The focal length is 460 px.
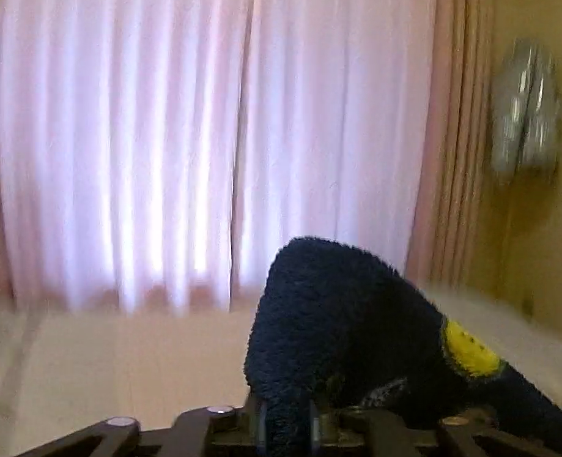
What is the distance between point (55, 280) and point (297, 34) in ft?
4.011

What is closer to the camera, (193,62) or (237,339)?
(237,339)

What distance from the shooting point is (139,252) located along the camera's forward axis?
1596 mm

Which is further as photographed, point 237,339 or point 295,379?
point 237,339

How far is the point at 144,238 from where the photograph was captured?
1.595 metres

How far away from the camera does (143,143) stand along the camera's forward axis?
59.37 inches

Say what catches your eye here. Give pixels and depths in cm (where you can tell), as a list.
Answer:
- navy fleece (347, 328)
- curtain (207, 101): 153.9 cm

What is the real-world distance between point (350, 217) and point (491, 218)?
67.6 cm

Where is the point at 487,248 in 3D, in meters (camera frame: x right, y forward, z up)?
(0.931, 1.934, -0.068)

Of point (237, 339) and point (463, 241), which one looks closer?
point (237, 339)

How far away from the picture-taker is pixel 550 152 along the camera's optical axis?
1606 millimetres

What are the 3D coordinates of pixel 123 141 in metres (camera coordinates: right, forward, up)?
(-0.534, 1.484, 0.309)

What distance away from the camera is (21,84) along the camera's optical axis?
129.7 centimetres

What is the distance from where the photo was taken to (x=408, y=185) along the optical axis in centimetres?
179.7

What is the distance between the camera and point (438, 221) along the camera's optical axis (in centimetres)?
185.8

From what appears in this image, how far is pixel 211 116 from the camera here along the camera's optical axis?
1.558 metres

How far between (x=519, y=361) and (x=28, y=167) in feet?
5.169

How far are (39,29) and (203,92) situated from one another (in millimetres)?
627
